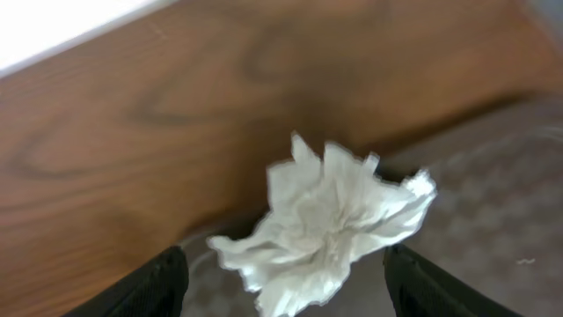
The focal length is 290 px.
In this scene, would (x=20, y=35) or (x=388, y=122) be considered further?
(x=20, y=35)

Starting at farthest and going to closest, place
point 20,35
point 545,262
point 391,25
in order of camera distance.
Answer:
1. point 20,35
2. point 391,25
3. point 545,262

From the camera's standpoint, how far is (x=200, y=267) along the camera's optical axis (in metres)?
0.181

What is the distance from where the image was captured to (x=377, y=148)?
7.50 inches

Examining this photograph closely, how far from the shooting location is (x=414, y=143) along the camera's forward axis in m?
0.187

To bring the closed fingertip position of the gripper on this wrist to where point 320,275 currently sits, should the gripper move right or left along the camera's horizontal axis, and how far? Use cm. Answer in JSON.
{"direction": "right", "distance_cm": 2.1}

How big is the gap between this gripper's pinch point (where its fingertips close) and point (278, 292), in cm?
6.6

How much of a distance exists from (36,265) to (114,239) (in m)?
0.062

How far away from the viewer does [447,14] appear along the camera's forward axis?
21.0cm

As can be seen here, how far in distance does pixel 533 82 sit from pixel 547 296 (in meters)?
0.131

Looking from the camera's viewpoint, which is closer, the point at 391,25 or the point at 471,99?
the point at 471,99

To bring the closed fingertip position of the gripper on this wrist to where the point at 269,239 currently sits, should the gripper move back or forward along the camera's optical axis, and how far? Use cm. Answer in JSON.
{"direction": "forward", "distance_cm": 6.2}

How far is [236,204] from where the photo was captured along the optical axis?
0.193 m

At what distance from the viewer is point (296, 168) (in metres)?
0.153

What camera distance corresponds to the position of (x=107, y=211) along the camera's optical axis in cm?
20.6

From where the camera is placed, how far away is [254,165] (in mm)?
200

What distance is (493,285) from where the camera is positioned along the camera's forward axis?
15.6 cm

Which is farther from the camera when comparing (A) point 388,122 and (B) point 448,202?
(A) point 388,122

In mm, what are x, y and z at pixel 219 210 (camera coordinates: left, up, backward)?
(43, -35, -194)

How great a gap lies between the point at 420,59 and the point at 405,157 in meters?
0.075

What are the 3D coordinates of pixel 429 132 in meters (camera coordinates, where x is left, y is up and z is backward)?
(-0.097, 0.017, -0.188)

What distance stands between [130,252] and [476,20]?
0.969 ft

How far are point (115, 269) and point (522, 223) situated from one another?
25.7 centimetres

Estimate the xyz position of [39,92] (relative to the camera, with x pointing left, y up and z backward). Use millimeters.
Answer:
(214, 58, -248)

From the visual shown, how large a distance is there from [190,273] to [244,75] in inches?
5.75

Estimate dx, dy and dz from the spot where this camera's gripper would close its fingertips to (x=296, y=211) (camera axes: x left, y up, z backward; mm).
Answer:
(-8, 6, -56)

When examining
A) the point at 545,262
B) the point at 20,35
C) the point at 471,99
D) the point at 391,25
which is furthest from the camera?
the point at 20,35
